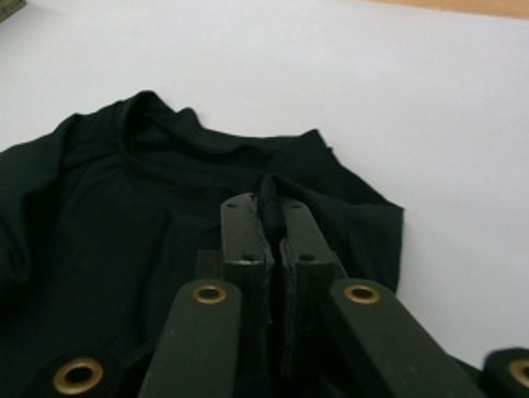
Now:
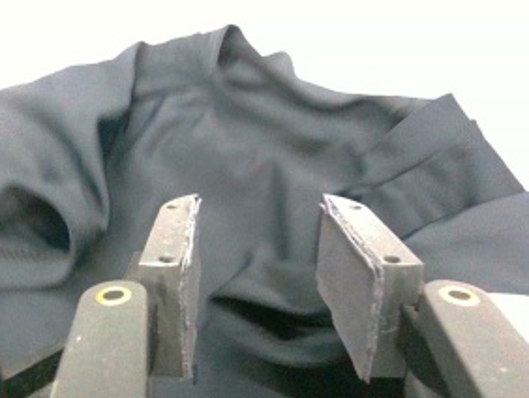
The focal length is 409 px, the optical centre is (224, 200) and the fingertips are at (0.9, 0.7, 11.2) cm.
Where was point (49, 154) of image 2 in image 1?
out of view
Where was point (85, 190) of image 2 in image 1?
[12, 255]
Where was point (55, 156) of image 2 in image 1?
out of view
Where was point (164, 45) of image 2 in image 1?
[94, 115]
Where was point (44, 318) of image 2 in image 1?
out of view
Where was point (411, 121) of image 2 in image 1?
[281, 157]
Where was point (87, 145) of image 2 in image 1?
[14, 218]
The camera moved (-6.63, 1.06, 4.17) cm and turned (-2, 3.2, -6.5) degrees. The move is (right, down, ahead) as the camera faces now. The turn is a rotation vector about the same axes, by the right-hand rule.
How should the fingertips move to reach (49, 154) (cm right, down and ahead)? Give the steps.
Same point in image 1: out of view, so can't triangulate
Depth ≈ 16.3 cm
Right of the camera = (x - centre x) × depth / focal length = (49 - 224) × 16.3 / 409 = -7.0 cm
Down from the camera = (y - centre y) × depth / focal length = (154 - 200) × 16.3 / 409 = -1.8 cm
Offset = (right, down, depth) - fingertips = (-7.0, -1.8, 16.3) - (0.9, 0.7, 11.2) = (-7.9, -2.5, 5.1) cm
Is that point where the fingertips would close? no
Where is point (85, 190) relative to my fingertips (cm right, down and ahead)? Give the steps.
Same point in image 1: (12, 255)
Lens distortion: small
Without the rotation = (12, 255) rotated by (2, -3.2, 6.5) degrees = (-21, 216)
Disparity in x = -21 - 85 = -106 px
Pixels from centre = -21 - 224 = -245 px
Depth = (focal length × move right - pixels from centre × move ahead) / disparity = (409 × (-6.63) - (-245) × 4.17) / (-106) = (-2711.67 - (-1021.65)) / (-106) = -1690.02 / (-106) = 15.9 cm
Right of the camera = (x - centre x) × depth / focal length = (85 - 224) × 15.9 / 409 = -5.4 cm
Down from the camera = (y - centre y) × depth / focal length = (190 - 200) × 15.9 / 409 = -0.4 cm
Offset = (right, down, depth) - fingertips = (-5.4, -0.4, 15.9) - (0.9, 0.7, 11.2) = (-6.3, -1.1, 4.7) cm
Is that point where the fingertips would close? no
